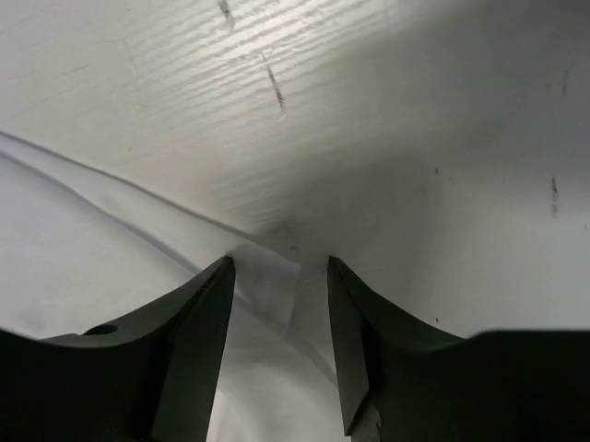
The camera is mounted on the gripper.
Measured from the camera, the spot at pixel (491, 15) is 10.5 cm away.
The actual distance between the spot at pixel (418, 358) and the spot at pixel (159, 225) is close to 13.0 cm.
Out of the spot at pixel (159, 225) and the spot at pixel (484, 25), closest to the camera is the spot at pixel (484, 25).
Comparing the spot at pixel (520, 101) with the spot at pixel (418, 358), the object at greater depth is the spot at pixel (520, 101).
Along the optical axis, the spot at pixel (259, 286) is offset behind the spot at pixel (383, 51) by 4.4 cm.
